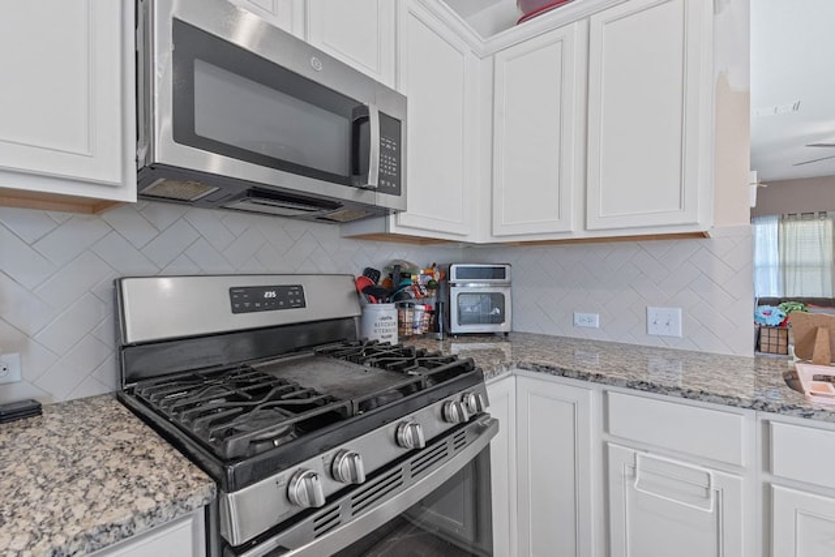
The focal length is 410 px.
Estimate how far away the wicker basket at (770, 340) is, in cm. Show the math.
Edges: (757, 340), (788, 340)
True size ≈ 11.8 cm
Size in the image = 788 − 757 = 31 px
Depth = focal length × true size / size in the image = 410 × 11.8 / 31 = 156.1 cm
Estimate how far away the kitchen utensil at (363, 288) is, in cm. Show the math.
Edges: (362, 275), (367, 303)
True size ≈ 12.0 cm
Size in the image = √((367 − 362)² + (303 − 275)²) = 28 px
Depth = focal length × true size / size in the image = 410 × 12.0 / 28 = 175.7 cm
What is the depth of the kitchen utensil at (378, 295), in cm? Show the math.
Edges: (362, 292), (391, 292)
True size ≈ 12.0 cm
Size in the image = 391 − 362 = 29 px
Depth = focal length × true size / size in the image = 410 × 12.0 / 29 = 169.7 cm
